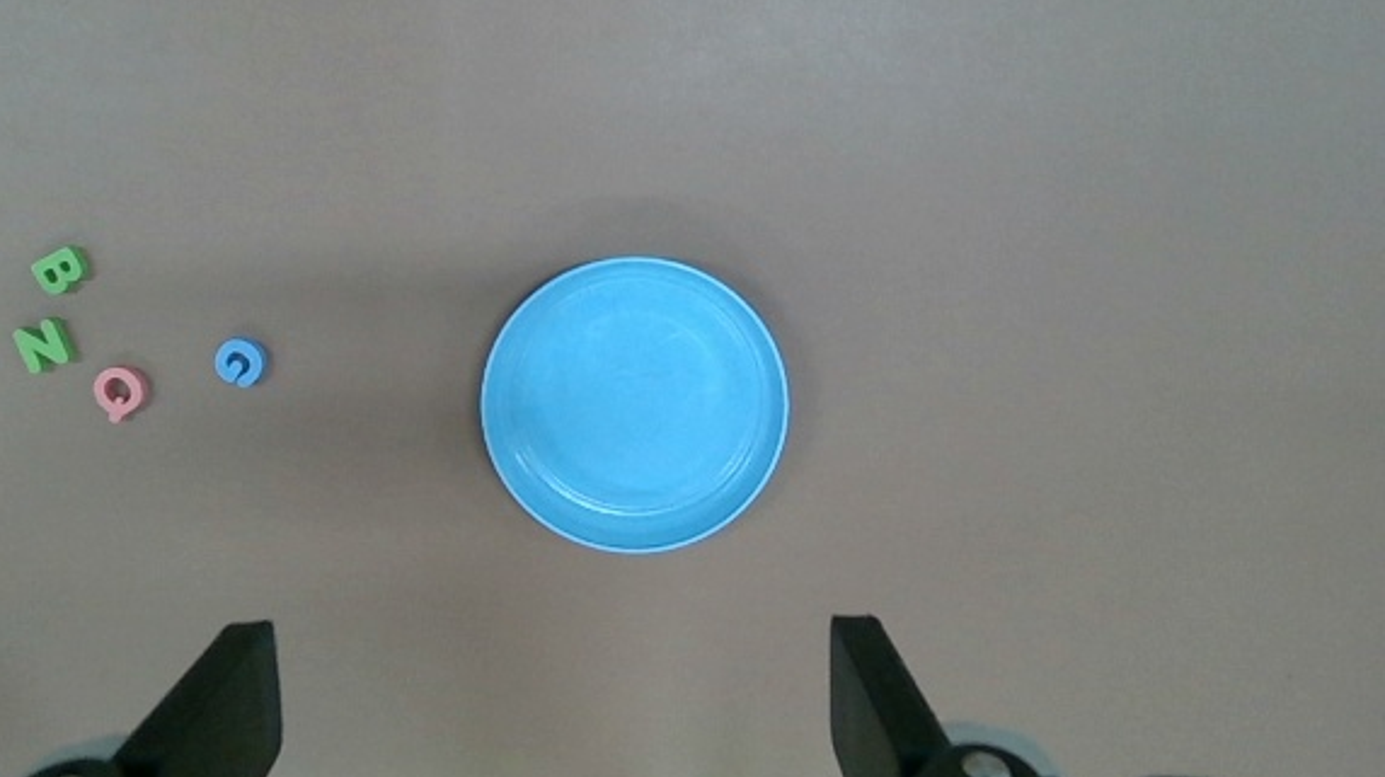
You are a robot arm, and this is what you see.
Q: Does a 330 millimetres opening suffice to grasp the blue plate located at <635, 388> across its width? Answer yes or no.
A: yes
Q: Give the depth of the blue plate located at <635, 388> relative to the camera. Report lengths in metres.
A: 0.622
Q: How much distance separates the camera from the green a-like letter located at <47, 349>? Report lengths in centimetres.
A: 62.2
